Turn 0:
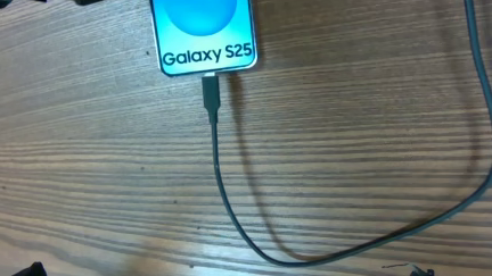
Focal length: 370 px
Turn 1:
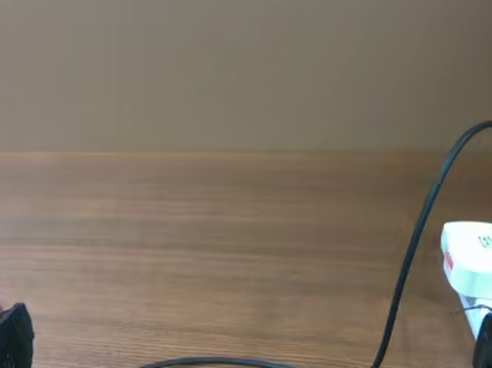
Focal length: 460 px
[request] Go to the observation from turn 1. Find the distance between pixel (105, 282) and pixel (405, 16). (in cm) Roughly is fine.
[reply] 45
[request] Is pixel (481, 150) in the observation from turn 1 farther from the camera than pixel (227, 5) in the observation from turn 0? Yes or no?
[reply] Yes.
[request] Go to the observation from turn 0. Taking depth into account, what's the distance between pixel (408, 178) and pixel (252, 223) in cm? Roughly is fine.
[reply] 12
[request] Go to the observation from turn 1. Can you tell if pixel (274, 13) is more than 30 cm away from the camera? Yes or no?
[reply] Yes.
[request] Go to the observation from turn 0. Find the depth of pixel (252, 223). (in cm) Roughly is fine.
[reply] 30
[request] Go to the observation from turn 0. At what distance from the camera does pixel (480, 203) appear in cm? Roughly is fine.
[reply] 24
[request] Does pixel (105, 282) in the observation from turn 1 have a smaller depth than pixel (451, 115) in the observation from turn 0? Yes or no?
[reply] No.
